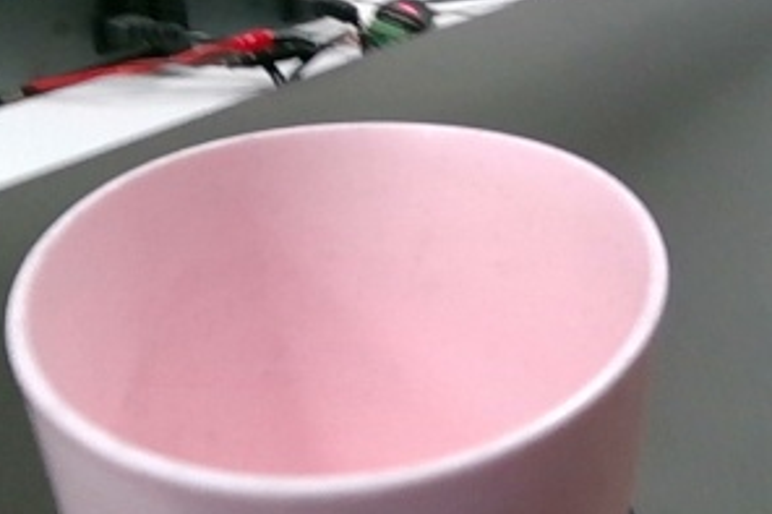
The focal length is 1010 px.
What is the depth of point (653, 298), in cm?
10.2
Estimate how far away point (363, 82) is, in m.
0.53
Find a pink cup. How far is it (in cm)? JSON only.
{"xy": [327, 361], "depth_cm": 15.0}
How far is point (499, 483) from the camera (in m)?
0.08
